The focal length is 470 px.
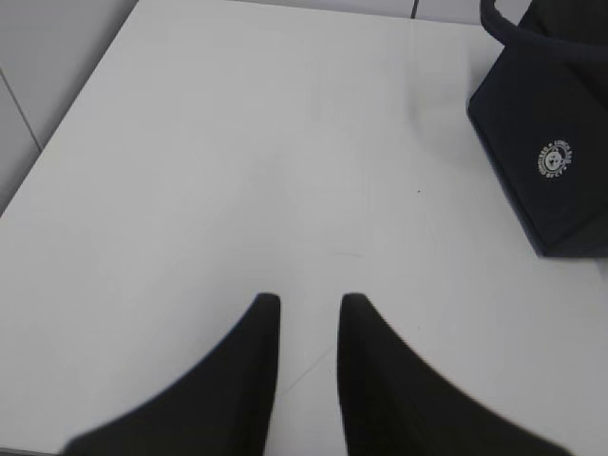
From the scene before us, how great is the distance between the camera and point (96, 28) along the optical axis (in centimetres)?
60.1

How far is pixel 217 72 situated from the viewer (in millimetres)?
585

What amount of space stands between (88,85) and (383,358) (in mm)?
577

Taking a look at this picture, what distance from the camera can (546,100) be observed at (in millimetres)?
413

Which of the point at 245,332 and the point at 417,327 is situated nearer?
the point at 245,332

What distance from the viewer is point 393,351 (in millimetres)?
89

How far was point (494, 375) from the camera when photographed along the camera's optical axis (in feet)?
1.183

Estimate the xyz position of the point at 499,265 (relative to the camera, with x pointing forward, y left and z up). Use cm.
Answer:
(42.1, -17.5, -4.8)

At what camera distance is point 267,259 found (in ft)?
1.375

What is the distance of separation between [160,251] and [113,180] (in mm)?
104

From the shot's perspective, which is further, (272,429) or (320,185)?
(320,185)

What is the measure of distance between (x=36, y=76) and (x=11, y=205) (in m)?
0.144

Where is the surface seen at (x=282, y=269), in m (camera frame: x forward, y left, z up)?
(0.413, 0.019, -0.050)

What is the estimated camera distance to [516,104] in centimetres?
45.7

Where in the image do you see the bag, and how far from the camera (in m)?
(551, 161), 0.410 m

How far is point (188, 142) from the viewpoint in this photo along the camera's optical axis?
509mm

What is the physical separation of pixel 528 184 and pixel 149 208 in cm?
36.0
